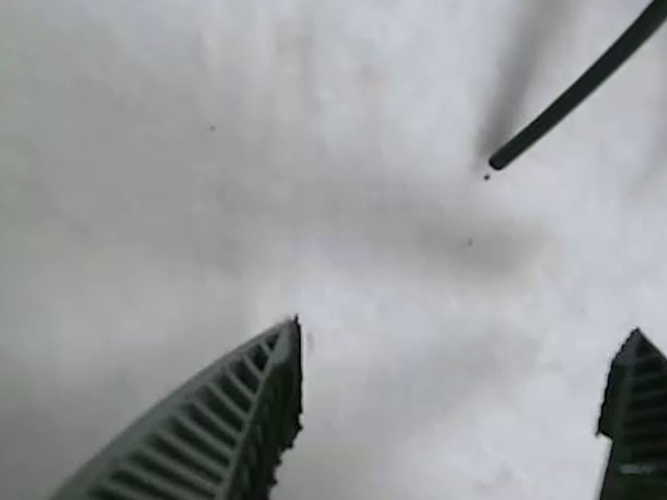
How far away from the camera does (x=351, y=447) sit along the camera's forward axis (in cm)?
15.5

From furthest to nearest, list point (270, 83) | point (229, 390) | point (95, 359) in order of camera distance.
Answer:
point (95, 359) → point (270, 83) → point (229, 390)

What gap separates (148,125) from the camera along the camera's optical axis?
0.432 ft

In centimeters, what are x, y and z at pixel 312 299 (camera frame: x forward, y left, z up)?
(14.3, 0.4, -1.0)

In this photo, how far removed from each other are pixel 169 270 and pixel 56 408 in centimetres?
4.2

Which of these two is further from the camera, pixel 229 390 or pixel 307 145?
pixel 307 145

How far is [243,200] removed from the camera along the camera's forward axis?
13.6 centimetres

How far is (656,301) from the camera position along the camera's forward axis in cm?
13.9

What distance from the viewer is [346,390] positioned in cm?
15.0

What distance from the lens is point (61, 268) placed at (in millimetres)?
143

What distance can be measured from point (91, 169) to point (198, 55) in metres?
0.031

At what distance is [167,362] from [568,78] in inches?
3.83

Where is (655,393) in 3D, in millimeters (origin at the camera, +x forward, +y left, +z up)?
(97, -44, -20)

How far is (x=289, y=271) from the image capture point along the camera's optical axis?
141 mm

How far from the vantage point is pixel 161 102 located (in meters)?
0.130

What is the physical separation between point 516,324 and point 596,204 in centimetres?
2.9

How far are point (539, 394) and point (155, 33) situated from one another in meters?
0.104

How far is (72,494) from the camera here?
85mm

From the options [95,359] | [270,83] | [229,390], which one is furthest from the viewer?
[95,359]

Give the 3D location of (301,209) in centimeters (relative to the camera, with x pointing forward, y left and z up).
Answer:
(13.6, 0.6, 0.8)

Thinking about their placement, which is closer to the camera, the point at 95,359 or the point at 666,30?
the point at 666,30

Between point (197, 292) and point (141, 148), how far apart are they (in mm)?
31

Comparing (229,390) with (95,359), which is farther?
(95,359)
